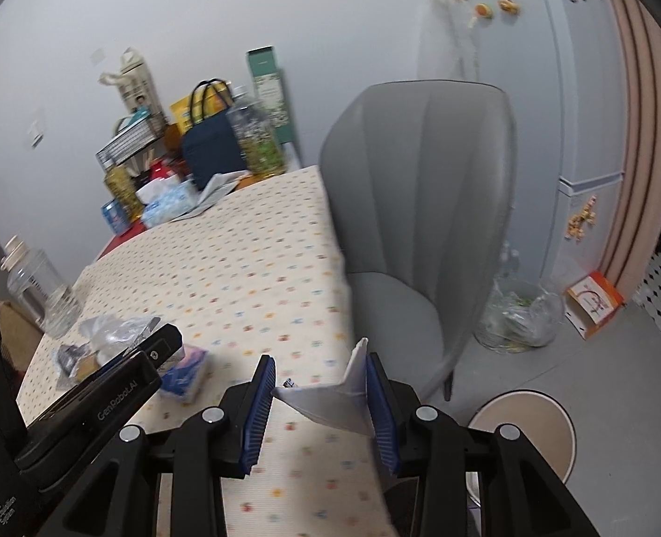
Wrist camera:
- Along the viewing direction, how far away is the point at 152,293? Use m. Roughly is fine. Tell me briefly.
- The distance from the camera to the point at 152,293 is 0.39 metres.
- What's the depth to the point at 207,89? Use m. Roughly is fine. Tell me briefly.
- Measured from the camera, the point at 207,89 is 0.67 metres away.
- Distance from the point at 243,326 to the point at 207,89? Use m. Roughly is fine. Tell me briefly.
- The distance from the point at 207,89 to the point at 243,326 is 0.75 metres.
